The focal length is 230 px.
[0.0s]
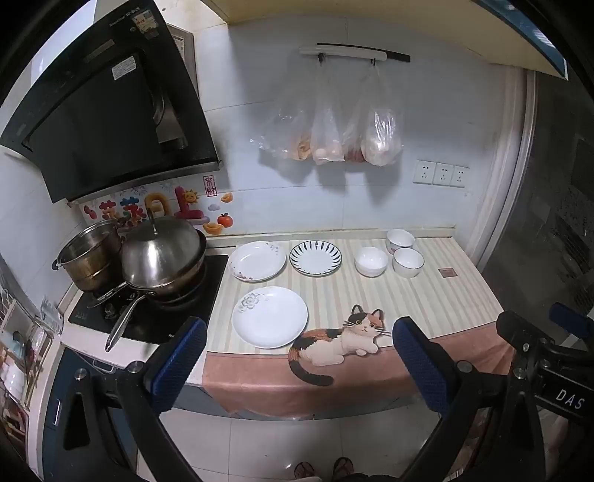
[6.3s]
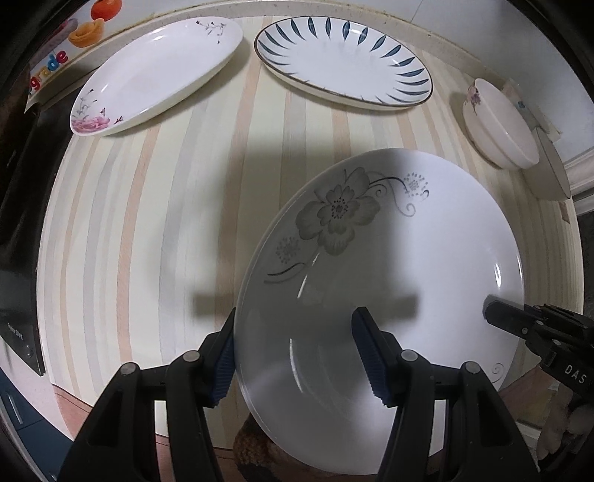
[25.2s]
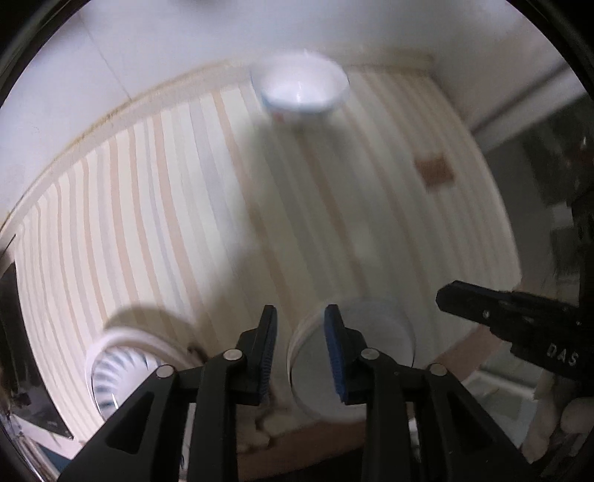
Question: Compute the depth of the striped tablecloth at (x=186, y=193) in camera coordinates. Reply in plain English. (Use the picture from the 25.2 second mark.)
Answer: Its depth is about 24.2cm.

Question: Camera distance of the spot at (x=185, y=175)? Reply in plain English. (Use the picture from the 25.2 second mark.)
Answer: It's about 24.4cm away.

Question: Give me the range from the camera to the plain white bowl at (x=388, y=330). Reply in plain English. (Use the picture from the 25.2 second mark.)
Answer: That's 15.9cm.

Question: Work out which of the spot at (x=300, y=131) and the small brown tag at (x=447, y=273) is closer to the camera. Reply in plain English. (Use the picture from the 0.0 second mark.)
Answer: The spot at (x=300, y=131) is in front.

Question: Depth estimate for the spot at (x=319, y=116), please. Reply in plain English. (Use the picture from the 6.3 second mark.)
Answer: It's about 19.8cm away.

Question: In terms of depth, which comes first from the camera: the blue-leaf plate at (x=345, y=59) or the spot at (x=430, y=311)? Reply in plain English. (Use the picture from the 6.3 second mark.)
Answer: Closer: the spot at (x=430, y=311)

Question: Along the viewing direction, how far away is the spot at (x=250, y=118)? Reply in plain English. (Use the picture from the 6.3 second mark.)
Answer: It's roughly 18.9cm from the lens.

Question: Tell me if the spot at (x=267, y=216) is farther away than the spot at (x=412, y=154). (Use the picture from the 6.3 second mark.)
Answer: Yes.

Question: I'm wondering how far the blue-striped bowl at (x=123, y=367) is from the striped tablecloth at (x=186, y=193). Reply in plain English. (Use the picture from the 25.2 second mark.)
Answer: 22.7cm

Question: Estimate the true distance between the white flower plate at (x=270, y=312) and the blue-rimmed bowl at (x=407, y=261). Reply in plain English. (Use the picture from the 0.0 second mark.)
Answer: ~50.4cm

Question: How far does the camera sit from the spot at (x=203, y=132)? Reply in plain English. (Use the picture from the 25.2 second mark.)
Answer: About 25.3cm.

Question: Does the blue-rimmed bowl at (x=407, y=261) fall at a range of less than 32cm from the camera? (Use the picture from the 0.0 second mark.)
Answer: No.

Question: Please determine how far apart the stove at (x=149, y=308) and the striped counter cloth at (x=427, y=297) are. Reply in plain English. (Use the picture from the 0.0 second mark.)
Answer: That's roughly 93.9cm.

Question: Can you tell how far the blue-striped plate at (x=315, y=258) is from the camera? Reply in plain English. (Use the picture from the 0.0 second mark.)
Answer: That's 83.1cm.

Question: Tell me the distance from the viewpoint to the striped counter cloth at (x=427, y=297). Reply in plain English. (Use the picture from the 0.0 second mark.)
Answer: Its depth is about 65.7cm.

